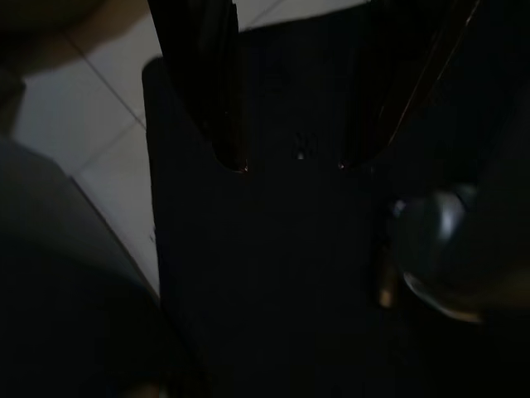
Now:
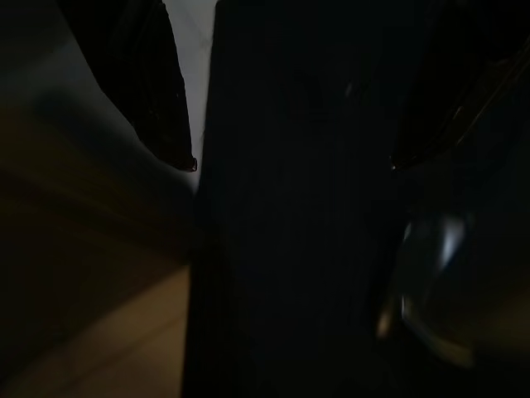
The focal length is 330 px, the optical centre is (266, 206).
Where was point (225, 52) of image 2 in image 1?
[170, 130]
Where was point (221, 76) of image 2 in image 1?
[170, 159]
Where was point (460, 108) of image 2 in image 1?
on the gripper
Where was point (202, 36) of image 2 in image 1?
[142, 112]
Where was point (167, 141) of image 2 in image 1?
on the gripper
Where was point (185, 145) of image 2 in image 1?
on the gripper
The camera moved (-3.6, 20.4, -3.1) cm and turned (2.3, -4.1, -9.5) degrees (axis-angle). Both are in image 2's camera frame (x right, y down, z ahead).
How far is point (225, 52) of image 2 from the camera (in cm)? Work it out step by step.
In image 1: (170, 130)
Lens distortion: small
With the camera's turn undone = (170, 130) rotated by (-2.3, 4.1, 9.5) degrees = (208, 132)
Shift in y = 132 - 52 = 80 px
Pixels from centre = 132 - 206 = -74 px
Depth = (focal length * move down - pixels from centre * move ahead) / shift = (330 * 20.4 - (-74) * (-3.1)) / 80 = (6732 - 229.4) / 80 = 6502.6 / 80 = 81.3 cm
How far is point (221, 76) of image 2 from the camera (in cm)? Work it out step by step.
In image 1: (170, 159)
Lens distortion: small
With the camera's turn undone = (170, 159) rotated by (-2.3, 4.1, 9.5) degrees = (203, 160)
Shift in y = 160 - 76 = 84 px
Pixels from centre = 160 - 206 = -46 px
Depth = (focal length * move down - pixels from centre * move ahead) / shift = (330 * 20.4 - (-46) * (-3.1)) / 84 = (6732 - 142.6) / 84 = 6589.4 / 84 = 78.4 cm
